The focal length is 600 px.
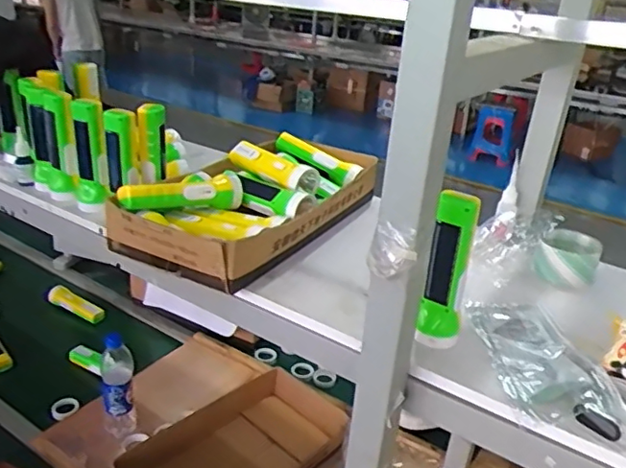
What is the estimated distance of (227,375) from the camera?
1483 mm

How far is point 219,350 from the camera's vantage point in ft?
5.08

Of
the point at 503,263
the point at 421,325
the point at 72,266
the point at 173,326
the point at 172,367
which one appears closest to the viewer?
the point at 421,325

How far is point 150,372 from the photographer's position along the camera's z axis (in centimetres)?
148.3

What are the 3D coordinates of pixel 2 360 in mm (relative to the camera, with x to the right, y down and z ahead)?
(-746, 303, 1442)

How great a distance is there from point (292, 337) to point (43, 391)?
958 millimetres

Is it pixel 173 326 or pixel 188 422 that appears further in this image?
pixel 173 326

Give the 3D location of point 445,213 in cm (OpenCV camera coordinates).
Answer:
(13.3, -2.1, 59.9)

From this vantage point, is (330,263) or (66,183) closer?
(330,263)

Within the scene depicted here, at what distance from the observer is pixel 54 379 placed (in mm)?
1479

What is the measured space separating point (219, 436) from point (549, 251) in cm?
75.6

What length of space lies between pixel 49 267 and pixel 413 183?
176.9 centimetres

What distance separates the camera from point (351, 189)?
0.95m

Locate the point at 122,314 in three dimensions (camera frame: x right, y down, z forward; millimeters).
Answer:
(-550, 231, 1731)

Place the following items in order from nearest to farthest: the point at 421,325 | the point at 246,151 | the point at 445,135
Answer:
the point at 445,135 < the point at 421,325 < the point at 246,151

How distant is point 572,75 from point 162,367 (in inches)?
44.79

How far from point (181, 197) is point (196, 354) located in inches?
31.46

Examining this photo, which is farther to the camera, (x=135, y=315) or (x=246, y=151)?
(x=135, y=315)

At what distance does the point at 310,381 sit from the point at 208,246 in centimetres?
82.9

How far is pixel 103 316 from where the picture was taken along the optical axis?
5.675 ft

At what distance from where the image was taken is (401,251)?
0.54m

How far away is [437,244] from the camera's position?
2.135 ft

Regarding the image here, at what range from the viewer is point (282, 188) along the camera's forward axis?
2.940 ft
